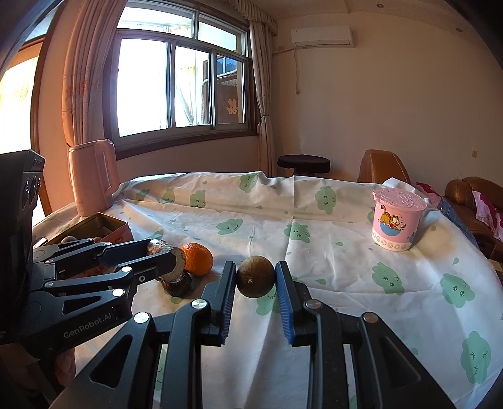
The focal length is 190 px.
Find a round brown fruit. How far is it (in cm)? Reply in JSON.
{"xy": [255, 276], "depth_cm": 11.1}
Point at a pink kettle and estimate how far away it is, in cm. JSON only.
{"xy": [93, 176], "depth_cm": 40.7}
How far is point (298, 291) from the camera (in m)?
0.090
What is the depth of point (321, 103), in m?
2.017
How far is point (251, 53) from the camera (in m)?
1.783
